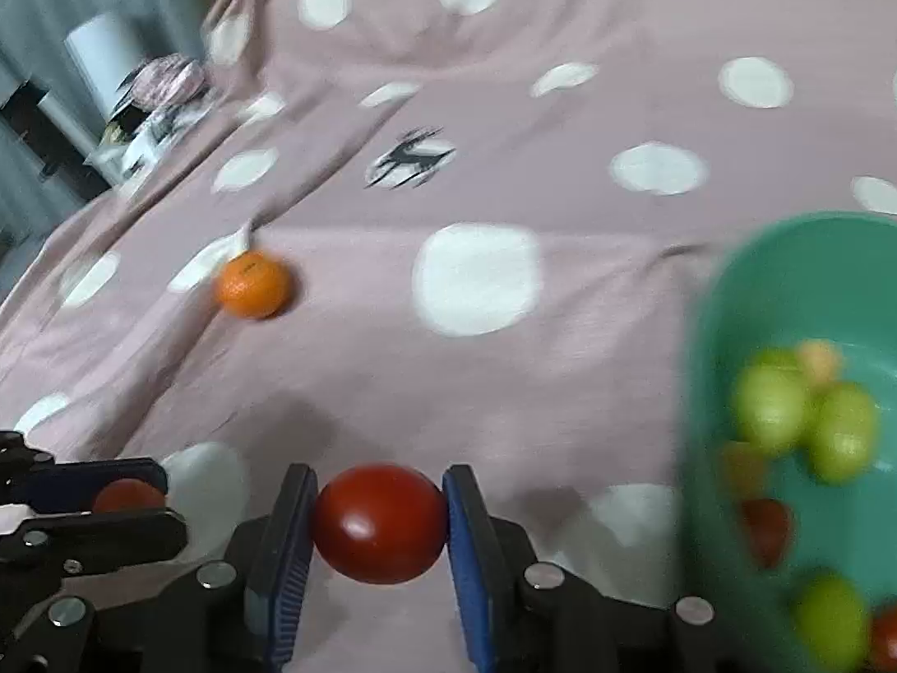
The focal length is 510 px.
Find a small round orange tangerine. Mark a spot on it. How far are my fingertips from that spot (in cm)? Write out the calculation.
Where the fingertips would meet: at (389, 492), depth ≈ 12.9 cm
Small round orange tangerine: at (256, 285), depth ≈ 29.6 cm
Ahead = object depth − fingertip depth = 29.6 − 12.9 = 16.7 cm
Right of the fingertips ≈ -7.9 cm
Down from the fingertips ≈ -7.7 cm
Distance = √(ahead² + right² + down²) = √(16.7² + (-7.9)² + (-7.7)²) = 20.0 cm
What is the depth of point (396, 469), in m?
0.11
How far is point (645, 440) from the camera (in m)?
0.17
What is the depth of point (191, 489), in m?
0.24
